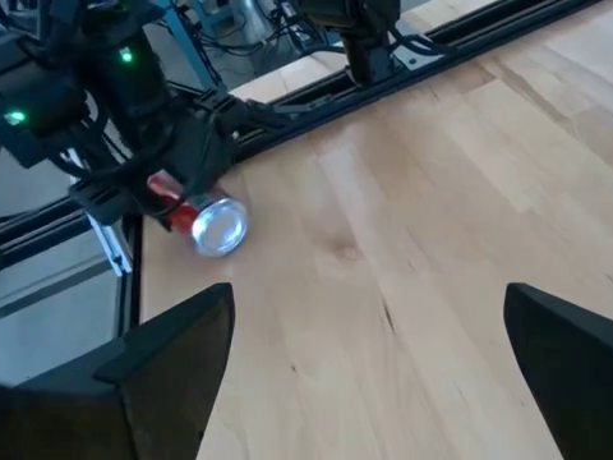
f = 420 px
Prompt: If you measured straight from the spot at x=488, y=260 to the spot at x=258, y=141 with a ruler, what would you get? Answer in a sentence.
Response: The 3D distance between the spot at x=488, y=260 and the spot at x=258, y=141 comes to 315 millimeters.

Prompt: Which has more distance from the camera: the spot at x=533, y=293 or the spot at x=413, y=331? Answer in a sentence.
Response: Of the spot at x=413, y=331 and the spot at x=533, y=293, the one farther from the camera is the spot at x=413, y=331.

Prompt: Report the depth difference of the spot at x=50, y=327 with respect to the spot at x=222, y=346. Answer in a sentence.
Response: Compared with the spot at x=222, y=346, the spot at x=50, y=327 is farther from the lens by 1369 millimeters.

Prompt: Has the spot at x=245, y=215 got more than 680 millimeters of space between it and the camera?
Response: No

Prompt: Range to the spot at x=488, y=260? Answer in a sentence.
Response: The photo places the spot at x=488, y=260 at a depth of 336 millimeters.

Prompt: need distance the spot at x=533, y=293 to the spot at x=413, y=331
Answer in a sentence.
Response: The distance of the spot at x=533, y=293 from the spot at x=413, y=331 is about 239 millimeters.

Prompt: Can you tell how far the spot at x=258, y=141 is from the camera? Answer in a sentence.
Response: The z-distance from the camera to the spot at x=258, y=141 is 528 millimeters.

